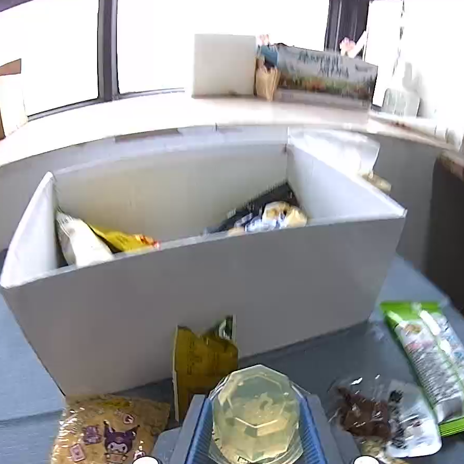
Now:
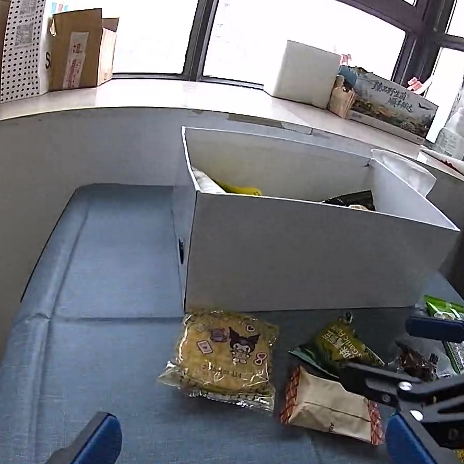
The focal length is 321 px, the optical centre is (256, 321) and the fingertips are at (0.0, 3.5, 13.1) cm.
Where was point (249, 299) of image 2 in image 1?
[136, 371]
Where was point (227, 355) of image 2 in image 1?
[101, 459]
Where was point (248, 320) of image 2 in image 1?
[127, 406]
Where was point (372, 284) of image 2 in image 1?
[306, 306]
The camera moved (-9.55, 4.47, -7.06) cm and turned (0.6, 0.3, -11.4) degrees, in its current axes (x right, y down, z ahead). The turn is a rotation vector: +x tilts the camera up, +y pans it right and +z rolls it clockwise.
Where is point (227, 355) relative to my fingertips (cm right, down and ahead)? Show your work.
Match in image 1: (101, 459)
Lens distortion: too large to triangulate
Depth by eye ≈ 24.8 cm
Right of the camera = (x - centre x) × depth / focal length = (227 - 256) × 24.8 / 321 = -2.2 cm
Down from the camera = (y - centre y) × depth / focal length = (355 - 321) × 24.8 / 321 = 2.6 cm
Offset = (right, down, depth) - fingertips = (-2.2, 2.6, 24.8) - (0.0, 3.5, 13.1) = (-2.2, -0.9, 11.7) cm
Would the fingertips close on that exact spot? no
